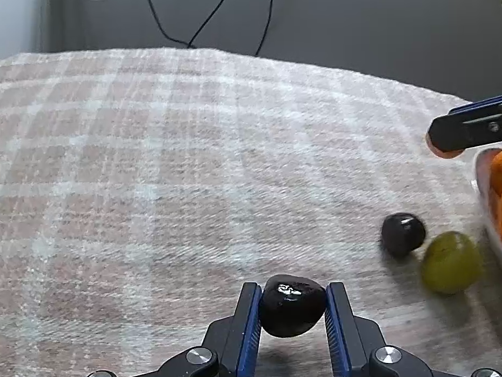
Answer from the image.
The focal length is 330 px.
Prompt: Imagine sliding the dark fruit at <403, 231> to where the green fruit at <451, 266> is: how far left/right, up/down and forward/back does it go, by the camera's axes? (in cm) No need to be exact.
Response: 2 cm to the right / 2 cm down / 1 cm back

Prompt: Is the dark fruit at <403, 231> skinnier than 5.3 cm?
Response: Yep

